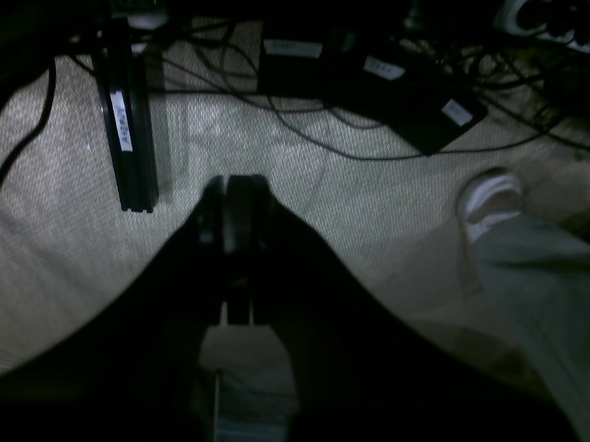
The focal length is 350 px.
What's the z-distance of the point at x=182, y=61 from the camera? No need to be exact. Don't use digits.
Twenty-one inches.
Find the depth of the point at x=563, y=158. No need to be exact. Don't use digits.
Twenty-six inches.
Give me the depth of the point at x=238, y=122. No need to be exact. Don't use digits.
Twenty-three inches.
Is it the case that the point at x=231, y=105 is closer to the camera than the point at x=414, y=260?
Yes.
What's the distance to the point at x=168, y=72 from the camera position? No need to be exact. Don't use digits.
Twenty-one inches.
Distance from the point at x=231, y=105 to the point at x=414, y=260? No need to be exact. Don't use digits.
Twenty-one inches.
